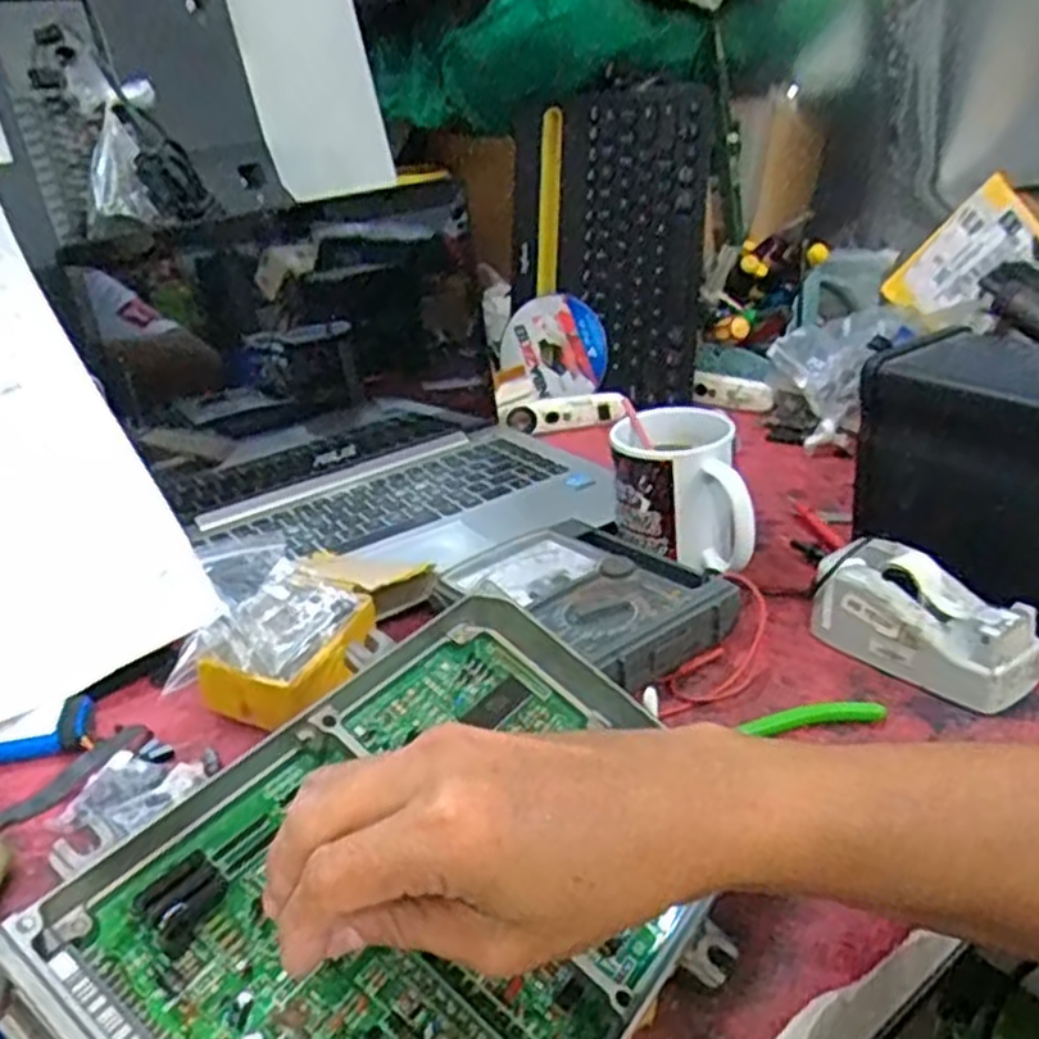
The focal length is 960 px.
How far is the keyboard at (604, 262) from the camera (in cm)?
93.2
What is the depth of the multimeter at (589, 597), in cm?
59.5
